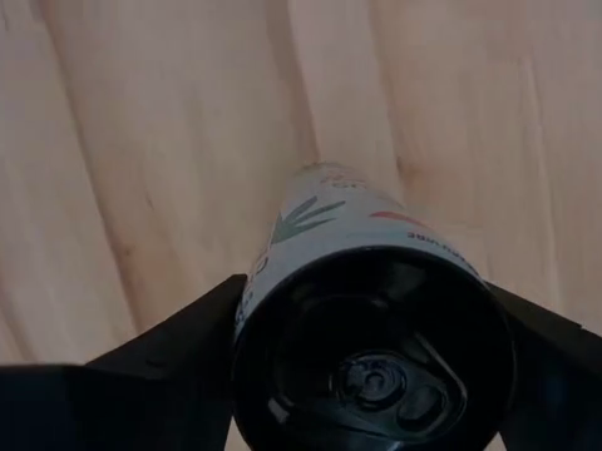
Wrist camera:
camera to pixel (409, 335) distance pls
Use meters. 0.081 meters
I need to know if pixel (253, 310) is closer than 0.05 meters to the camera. no
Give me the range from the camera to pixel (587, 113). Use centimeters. 24.7 centimeters
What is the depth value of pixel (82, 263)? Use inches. 10.3 inches
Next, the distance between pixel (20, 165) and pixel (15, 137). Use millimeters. 17 millimeters
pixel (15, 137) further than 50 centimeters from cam no
